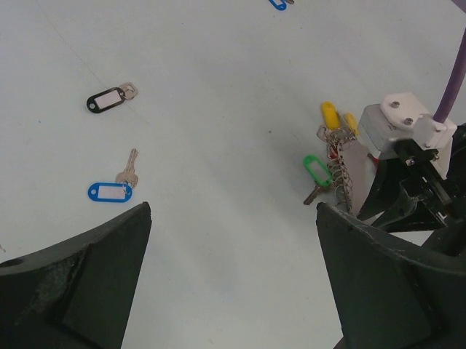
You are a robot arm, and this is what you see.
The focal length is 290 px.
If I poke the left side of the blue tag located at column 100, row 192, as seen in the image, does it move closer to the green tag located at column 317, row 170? yes
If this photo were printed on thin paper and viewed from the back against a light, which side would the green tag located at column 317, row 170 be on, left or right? left
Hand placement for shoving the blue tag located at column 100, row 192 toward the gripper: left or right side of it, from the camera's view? left
